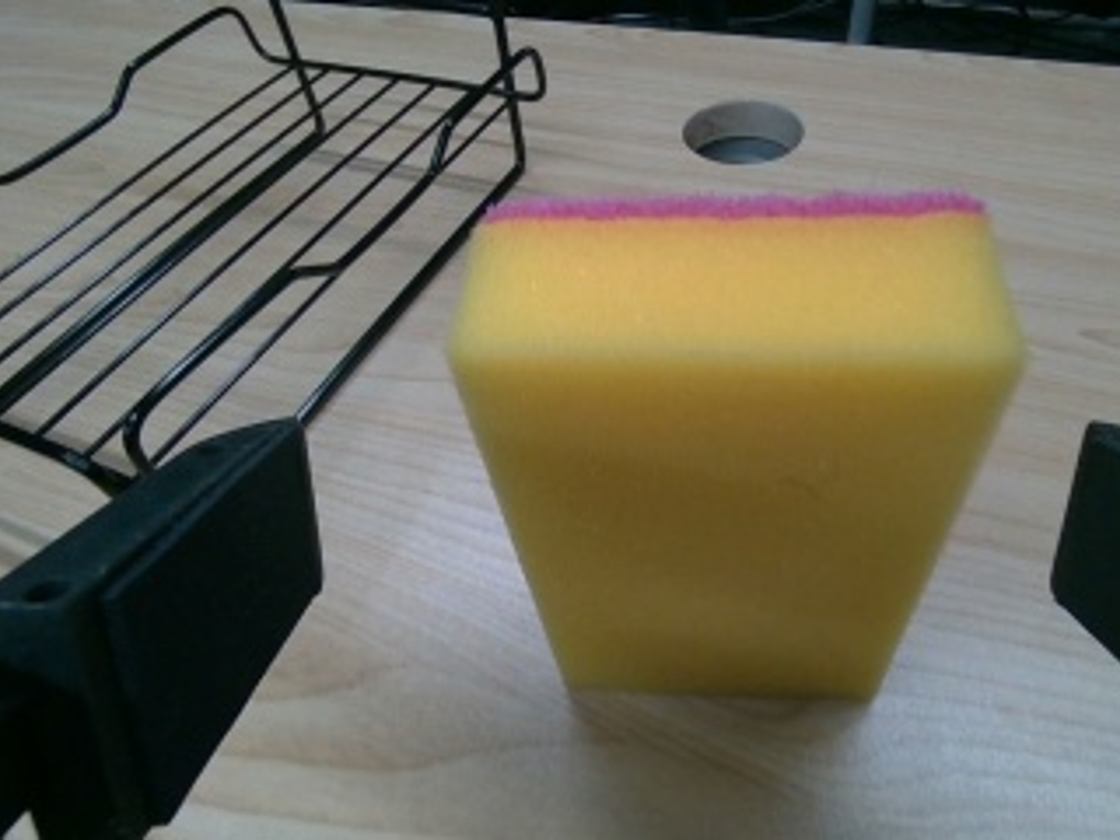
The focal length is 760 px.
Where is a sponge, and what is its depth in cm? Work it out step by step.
Location: (740, 435)
Edge pixels: (481, 448), (985, 448)
Size in the image = 985 − 481 = 504 px
Real size ≈ 6.7 cm
Distance from the camera = focal length × real size ÷ size in the image = 760 × 6.7 ÷ 504 = 10.1 cm
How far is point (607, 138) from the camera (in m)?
0.325
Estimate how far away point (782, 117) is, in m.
0.330
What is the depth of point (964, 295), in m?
0.092
